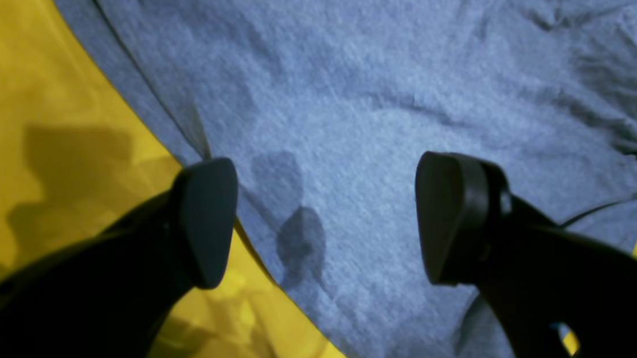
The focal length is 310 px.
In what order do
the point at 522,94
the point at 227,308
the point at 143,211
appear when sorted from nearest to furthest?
the point at 143,211 < the point at 227,308 < the point at 522,94

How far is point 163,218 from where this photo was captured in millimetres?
74

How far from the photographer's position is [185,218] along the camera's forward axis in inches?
3.01

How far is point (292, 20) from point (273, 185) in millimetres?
111

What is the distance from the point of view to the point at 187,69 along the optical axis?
0.201 m

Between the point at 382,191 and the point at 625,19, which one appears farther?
the point at 625,19

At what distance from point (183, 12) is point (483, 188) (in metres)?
0.209

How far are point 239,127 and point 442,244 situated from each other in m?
0.161

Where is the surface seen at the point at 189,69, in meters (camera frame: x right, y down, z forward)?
(-0.080, -0.068, 0.201)

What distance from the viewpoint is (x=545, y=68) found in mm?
309

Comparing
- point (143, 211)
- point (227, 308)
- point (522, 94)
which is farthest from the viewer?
point (522, 94)

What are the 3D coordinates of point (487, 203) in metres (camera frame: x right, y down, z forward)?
(0.039, 0.006, 0.070)

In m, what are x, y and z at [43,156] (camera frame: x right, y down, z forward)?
(-0.150, -0.012, 0.176)

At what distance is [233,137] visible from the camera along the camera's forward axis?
0.205m

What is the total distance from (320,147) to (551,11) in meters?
0.301

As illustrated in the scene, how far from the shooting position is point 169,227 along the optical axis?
7.4cm

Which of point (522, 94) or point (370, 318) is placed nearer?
point (370, 318)

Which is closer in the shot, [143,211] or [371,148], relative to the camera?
[143,211]

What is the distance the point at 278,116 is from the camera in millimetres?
214

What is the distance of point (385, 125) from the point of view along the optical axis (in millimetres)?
236

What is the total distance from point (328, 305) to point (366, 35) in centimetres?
20.0

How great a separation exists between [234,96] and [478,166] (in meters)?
0.170

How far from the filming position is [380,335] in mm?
214
